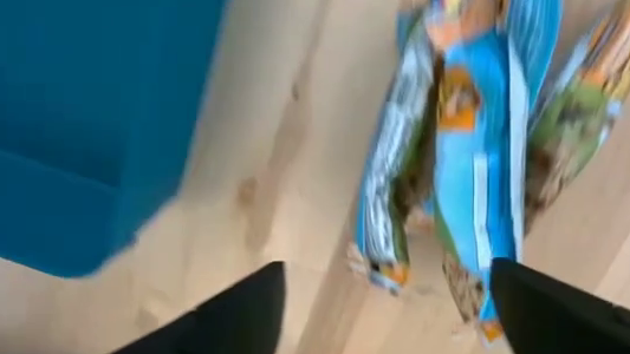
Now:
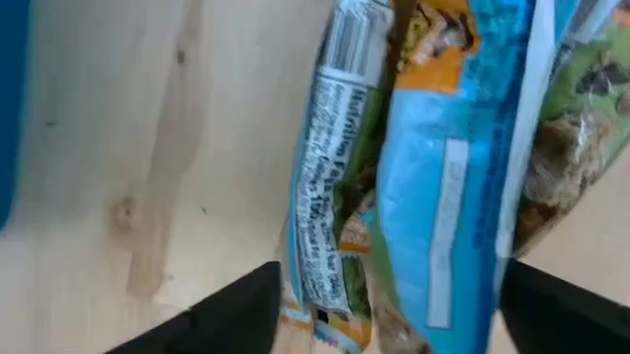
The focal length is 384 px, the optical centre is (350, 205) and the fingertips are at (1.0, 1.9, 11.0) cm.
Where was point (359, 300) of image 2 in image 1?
[402, 252]
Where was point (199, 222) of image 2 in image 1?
[296, 198]
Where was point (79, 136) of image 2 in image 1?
[226, 137]
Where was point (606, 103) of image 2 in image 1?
[575, 131]
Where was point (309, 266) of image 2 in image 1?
[371, 231]
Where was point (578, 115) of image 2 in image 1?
[558, 139]
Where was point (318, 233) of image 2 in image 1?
[378, 207]
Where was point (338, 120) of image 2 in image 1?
[396, 136]
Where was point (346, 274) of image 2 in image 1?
[394, 234]
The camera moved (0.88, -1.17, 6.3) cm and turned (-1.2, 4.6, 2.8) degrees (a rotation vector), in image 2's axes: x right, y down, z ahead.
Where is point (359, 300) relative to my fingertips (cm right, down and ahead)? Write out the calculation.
Same point in image 1: (402, 252)
Lens distortion: small
Without the rotation = (402, 252) rotated by (1.2, -4.6, -2.8) degrees = (373, 242)
Parallax in y = 242 - 300 = -58 px
Pixels from centre = 242 - 205 = 37 px
Depth = (focal length * move down - pixels from centre * move ahead) / parallax = (384 * (-1.17) - 37 * 6.3) / (-58) = (-449.28 - 233.1) / (-58) = -682.38 / (-58) = 11.8 cm
Right of the camera = (x - centre x) * depth / focal length = (359 - 350) * 11.8 / 384 = 0.3 cm
Down from the camera = (y - centre y) * depth / focal length = (300 - 205) * 11.8 / 384 = 2.9 cm
From the fingertips = (right, down, depth) - fingertips = (0.3, 2.9, 11.8) - (1.0, 1.9, 11.0) = (-0.7, 1.0, 0.8) cm
Between the fingers? maybe
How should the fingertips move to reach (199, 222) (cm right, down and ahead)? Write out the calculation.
Same point in image 1: (296, 198)
Lens distortion: small
Without the rotation = (296, 198) rotated by (1.2, -4.6, -2.8) degrees = (264, 193)
Parallax in x = 264 - 199 = 65 px
Pixels from centre = 264 - 350 = -86 px
Depth = (focal length * move right - pixels from centre * move ahead) / parallax = (384 * 0.88 - (-86) * 6.3) / 65 = (337.92 - (-541.8)) / 65 = 879.72 / 65 = 13.5 cm
Right of the camera = (x - centre x) * depth / focal length = (199 - 350) * 13.5 / 384 = -5.3 cm
Down from the camera = (y - centre y) * depth / focal length = (222 - 205) * 13.5 / 384 = 0.6 cm
From the fingertips = (right, down, depth) - fingertips = (-5.3, 0.6, 13.5) - (1.0, 1.9, 11.0) = (-6.3, -1.3, 2.5) cm
Between the fingers? no
